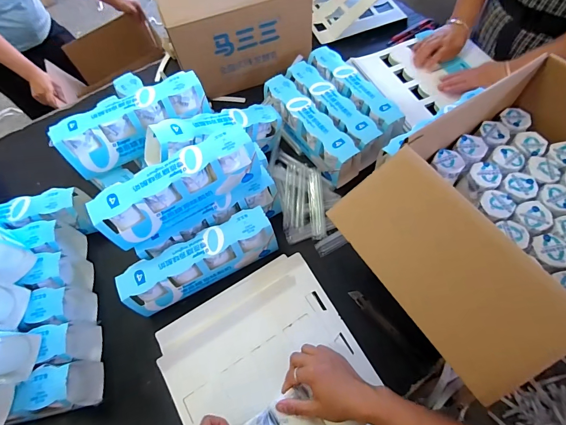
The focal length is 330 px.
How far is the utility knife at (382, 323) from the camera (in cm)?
56.5
